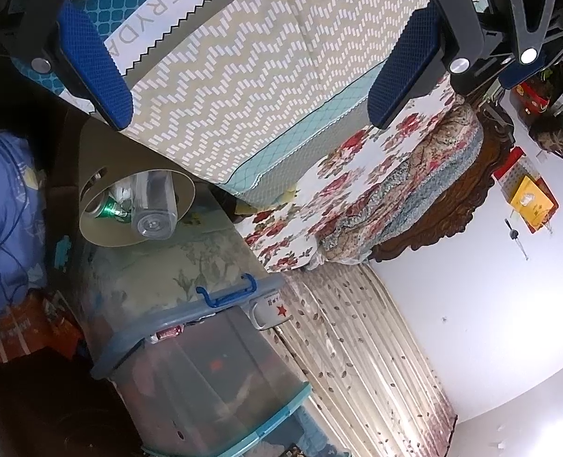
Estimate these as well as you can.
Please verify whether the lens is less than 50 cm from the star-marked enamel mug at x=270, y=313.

No.

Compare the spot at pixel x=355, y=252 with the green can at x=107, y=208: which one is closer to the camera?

The green can at x=107, y=208.

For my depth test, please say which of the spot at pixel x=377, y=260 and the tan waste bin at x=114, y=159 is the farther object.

The spot at pixel x=377, y=260.

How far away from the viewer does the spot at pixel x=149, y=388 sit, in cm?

Approx. 53.4 cm.

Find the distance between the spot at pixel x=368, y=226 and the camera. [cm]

Approx. 189.4 cm.

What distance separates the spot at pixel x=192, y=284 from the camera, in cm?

Approx. 58.5 cm.

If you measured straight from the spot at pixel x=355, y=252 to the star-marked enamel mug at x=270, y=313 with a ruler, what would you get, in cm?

Approx. 162.3 cm.

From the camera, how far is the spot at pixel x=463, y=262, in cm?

Approx. 221.3 cm.

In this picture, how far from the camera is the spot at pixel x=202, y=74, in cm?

Approx. 27.6 cm.

